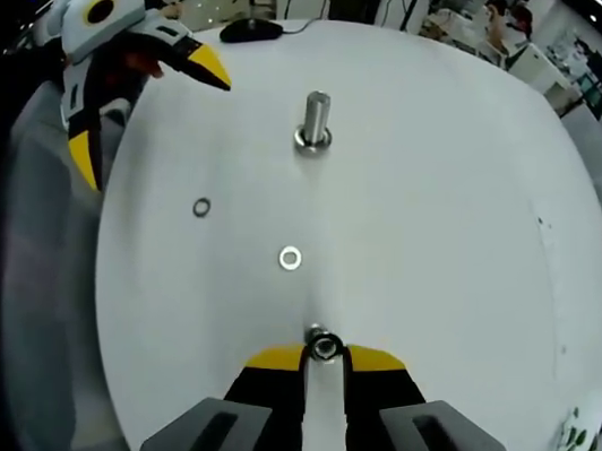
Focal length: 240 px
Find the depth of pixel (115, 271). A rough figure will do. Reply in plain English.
It's 7 inches away.

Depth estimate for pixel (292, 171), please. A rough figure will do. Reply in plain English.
The camera is 9 inches from pixel (292, 171).

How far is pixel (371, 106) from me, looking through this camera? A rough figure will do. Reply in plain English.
It's roughly 11 inches from the lens.

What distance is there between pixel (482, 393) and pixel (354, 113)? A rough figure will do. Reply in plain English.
It comes to 14 inches.

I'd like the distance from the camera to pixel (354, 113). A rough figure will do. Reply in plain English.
The camera is 10 inches from pixel (354, 113).

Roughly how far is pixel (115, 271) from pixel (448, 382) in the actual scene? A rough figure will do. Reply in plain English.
Roughly 14 inches.

